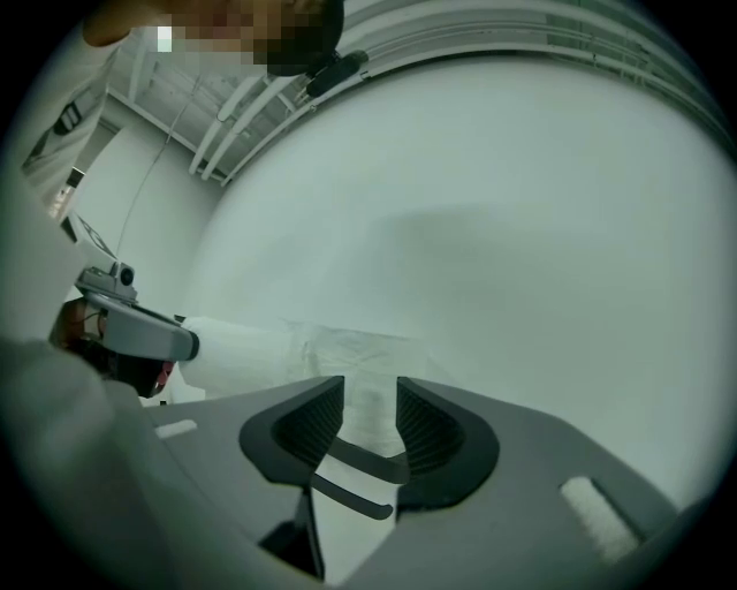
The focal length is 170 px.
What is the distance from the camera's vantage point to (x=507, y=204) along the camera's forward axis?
0.200 m

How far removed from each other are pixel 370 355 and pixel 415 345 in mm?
58

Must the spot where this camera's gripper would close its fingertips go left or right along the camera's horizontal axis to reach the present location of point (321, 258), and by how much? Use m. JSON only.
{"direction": "left", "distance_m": 0.087}

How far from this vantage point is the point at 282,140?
98.9 cm

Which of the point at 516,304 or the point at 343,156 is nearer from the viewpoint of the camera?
the point at 516,304

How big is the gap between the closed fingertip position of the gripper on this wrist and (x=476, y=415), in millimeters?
72

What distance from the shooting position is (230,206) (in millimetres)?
943

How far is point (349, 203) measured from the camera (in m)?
0.344

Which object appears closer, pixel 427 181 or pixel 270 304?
pixel 427 181

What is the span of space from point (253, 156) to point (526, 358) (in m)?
2.195

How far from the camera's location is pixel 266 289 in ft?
1.244

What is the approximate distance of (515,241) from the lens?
183 millimetres

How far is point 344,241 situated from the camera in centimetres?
31.1

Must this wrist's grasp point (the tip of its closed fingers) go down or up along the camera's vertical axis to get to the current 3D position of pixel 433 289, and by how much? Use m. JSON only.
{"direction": "up", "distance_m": 0.056}

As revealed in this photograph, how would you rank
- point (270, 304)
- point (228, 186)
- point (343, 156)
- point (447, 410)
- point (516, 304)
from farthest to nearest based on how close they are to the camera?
point (228, 186) → point (343, 156) → point (270, 304) → point (516, 304) → point (447, 410)

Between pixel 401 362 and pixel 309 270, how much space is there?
241mm

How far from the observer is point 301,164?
0.569 m

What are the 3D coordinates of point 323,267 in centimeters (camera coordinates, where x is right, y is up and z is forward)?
(-8.9, 4.6, 31.3)

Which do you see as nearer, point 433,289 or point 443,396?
point 443,396

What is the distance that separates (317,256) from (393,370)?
25.1cm

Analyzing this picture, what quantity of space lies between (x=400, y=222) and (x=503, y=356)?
0.236 m

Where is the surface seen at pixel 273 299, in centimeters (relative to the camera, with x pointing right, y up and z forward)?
(-21.5, -1.4, 35.5)

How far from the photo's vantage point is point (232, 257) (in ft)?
1.896

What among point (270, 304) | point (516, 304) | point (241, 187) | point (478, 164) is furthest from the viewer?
point (241, 187)

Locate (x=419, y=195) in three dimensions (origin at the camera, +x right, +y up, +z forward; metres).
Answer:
(0.084, 0.168, 0.271)

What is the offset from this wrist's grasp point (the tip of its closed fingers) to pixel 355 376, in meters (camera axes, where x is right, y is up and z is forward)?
(-0.013, -0.056, 0.105)

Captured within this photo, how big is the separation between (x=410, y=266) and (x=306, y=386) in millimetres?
197
